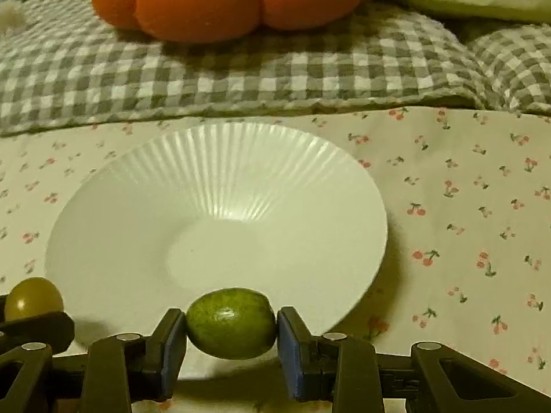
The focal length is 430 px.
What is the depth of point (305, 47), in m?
0.416
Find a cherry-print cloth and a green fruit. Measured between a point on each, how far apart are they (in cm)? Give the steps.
Cherry-print cloth: pixel (524, 257), depth ≈ 24.6 cm
Green fruit: pixel (231, 325), depth ≈ 12.9 cm
Difference across the image ≈ 19.8 cm
Depth difference = 24.6 − 12.9 = 11.7 cm
Straight-line distance = √(difference across the image² + depth difference²) = √(19.8² + 11.7²) = 23.0 cm
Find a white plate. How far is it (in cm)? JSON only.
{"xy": [269, 209], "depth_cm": 30.1}
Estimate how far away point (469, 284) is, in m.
0.240
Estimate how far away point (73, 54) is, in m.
0.458
